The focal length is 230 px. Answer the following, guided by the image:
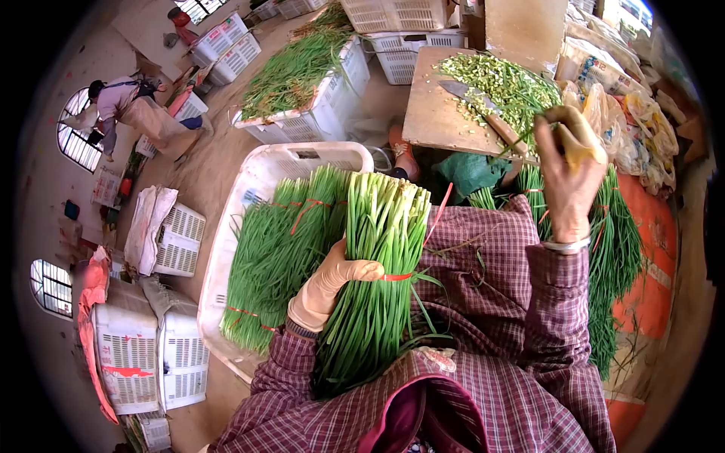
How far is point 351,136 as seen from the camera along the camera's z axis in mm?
975

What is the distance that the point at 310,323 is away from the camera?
0.272 m

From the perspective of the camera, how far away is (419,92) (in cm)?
50.8

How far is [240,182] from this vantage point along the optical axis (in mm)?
678

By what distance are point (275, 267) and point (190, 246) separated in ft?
3.052

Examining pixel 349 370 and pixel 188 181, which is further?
pixel 188 181

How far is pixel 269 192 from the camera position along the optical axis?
2.618 feet

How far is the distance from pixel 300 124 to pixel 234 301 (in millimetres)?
667

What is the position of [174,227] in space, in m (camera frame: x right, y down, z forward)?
(-1.063, 0.000, 0.945)

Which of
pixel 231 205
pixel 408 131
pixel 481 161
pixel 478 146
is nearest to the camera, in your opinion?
pixel 478 146

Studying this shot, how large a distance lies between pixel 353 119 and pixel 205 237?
1.100 metres

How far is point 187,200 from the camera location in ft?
4.535

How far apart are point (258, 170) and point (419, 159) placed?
65.7 cm

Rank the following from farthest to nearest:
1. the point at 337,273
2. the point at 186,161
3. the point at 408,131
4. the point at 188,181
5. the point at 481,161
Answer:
the point at 186,161 → the point at 188,181 → the point at 481,161 → the point at 408,131 → the point at 337,273

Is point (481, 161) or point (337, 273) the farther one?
point (481, 161)

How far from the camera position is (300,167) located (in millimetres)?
733

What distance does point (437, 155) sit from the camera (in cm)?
96.5

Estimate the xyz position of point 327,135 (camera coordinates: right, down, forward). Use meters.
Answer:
(-0.163, -0.363, 0.859)

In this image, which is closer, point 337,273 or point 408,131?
point 337,273

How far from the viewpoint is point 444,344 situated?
0.364 meters

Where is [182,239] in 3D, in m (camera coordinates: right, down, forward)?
(-1.042, 0.064, 0.989)

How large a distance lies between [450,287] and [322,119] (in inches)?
28.78

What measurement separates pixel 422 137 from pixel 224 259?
0.688 meters
